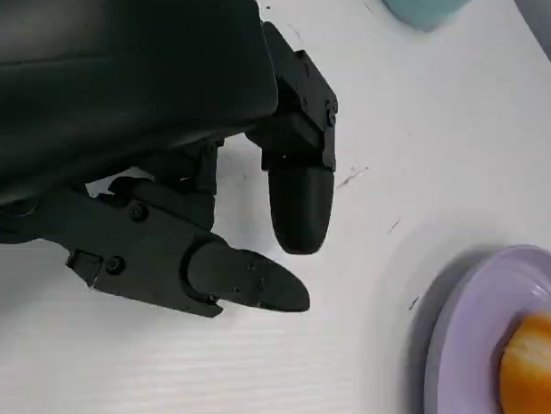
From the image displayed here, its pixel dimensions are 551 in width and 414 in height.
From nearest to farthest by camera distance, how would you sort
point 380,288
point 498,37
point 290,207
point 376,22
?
point 290,207
point 380,288
point 376,22
point 498,37

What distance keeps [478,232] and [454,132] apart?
0.081 metres

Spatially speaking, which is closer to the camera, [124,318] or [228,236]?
[124,318]

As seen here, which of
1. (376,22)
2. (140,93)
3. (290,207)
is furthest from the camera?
(376,22)

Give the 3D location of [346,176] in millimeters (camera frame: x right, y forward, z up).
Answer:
(45, 226, 19)

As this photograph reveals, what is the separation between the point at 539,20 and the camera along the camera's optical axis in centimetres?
36.8

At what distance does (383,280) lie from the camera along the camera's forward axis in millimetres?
223

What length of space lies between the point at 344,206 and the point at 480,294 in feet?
0.405

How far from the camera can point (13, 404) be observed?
0.140 meters

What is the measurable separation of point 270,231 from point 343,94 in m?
0.109

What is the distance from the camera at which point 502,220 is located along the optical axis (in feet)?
0.923

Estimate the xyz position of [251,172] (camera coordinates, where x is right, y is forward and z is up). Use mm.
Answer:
(-13, 201, 19)

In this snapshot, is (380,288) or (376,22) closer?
(380,288)

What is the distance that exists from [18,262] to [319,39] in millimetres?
212

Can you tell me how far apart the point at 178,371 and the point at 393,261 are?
143 mm

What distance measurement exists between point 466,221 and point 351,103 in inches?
4.92

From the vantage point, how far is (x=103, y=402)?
0.152 metres

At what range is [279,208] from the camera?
0.476 feet

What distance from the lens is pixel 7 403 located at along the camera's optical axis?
5.50 inches

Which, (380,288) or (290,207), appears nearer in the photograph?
(290,207)

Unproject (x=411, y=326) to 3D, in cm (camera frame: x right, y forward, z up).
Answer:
(8.7, 22.5, -7.6)

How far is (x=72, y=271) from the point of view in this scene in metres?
0.156

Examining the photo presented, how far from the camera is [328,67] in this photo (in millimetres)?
237
